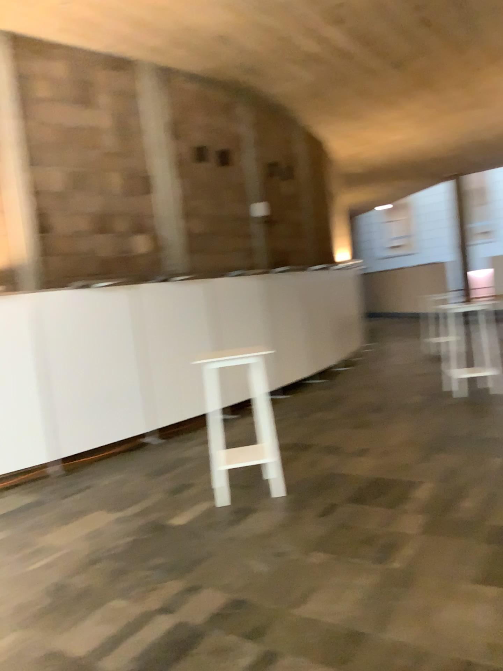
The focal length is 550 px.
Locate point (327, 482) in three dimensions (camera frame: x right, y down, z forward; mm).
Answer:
(625, 1247, 4480)

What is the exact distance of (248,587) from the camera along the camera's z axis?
3059mm

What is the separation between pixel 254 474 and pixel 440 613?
8.02ft

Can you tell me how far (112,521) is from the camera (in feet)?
13.9

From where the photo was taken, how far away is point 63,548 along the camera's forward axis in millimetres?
3875

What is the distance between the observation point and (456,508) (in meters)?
3.76

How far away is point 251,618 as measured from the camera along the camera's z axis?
109 inches

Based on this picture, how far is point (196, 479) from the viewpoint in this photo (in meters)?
4.98

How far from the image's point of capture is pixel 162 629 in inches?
109

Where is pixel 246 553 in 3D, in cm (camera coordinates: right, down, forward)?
(-3, 141, 346)

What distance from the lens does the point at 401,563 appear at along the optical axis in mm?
3125

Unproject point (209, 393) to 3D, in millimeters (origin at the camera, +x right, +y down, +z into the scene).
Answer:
(-312, 497, 4234)

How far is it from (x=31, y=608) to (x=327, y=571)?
169 cm

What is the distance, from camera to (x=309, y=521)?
381cm
